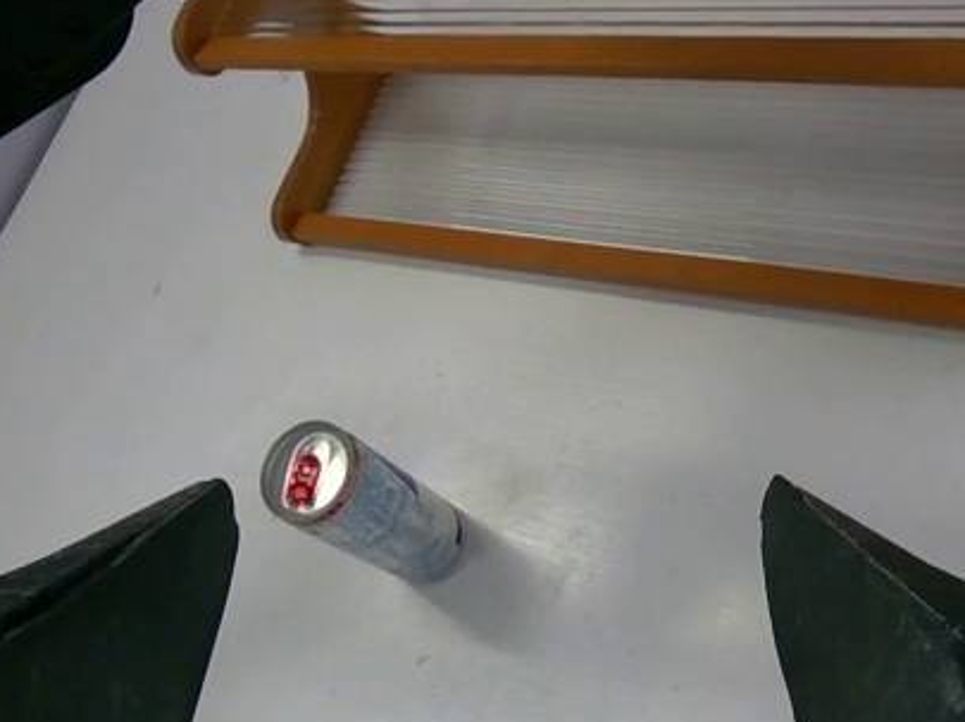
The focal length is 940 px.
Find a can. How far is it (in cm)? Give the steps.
Location: (330, 484)
Endpoints: (341, 550), (386, 460)
Size in the image = √((386 - 341)² + (550 - 460)²) = 101 px
True size ≈ 4.9 cm
Depth = focal length · true size / size in the image = 940 · 4.9 / 101 = 45.6 cm
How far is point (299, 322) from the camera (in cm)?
66.9
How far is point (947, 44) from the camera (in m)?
0.39
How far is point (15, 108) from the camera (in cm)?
25.3
